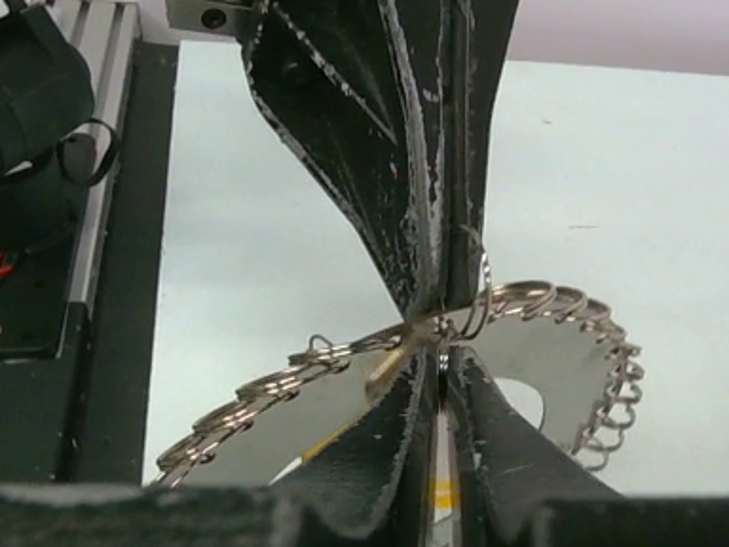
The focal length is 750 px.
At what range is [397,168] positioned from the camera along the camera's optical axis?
0.159 metres

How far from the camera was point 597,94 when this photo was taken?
0.713 meters

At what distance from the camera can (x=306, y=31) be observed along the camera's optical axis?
0.561 feet

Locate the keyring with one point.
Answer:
[581,327]

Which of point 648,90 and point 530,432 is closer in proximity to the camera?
point 530,432

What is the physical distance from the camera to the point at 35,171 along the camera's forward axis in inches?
17.67

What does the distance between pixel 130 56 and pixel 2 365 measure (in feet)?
1.100

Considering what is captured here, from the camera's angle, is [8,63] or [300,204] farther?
[300,204]

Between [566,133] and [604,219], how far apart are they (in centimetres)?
11.4

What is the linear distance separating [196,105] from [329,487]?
23.10 inches

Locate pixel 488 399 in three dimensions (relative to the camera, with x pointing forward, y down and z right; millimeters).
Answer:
(110, 19, 19)

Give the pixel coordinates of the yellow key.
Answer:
(441, 489)

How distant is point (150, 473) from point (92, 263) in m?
0.158

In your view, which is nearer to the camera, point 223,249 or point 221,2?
point 221,2

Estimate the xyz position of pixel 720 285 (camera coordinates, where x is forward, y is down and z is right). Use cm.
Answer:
(54.7, 1.0, 27.5)

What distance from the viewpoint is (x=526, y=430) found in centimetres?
9.8

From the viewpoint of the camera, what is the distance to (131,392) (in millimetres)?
440

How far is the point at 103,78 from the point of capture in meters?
0.633

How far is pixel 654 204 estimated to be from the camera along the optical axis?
60.4 cm
